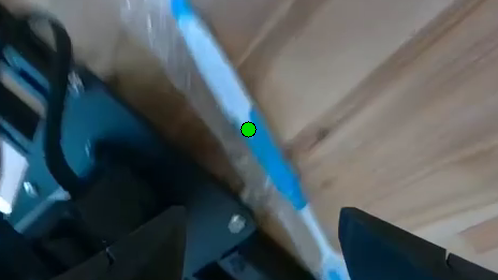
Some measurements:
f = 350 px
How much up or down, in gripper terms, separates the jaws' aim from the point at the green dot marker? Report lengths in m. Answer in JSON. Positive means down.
{"down_m": -0.015}

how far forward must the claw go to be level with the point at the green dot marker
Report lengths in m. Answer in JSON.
{"result_m": 0.062}

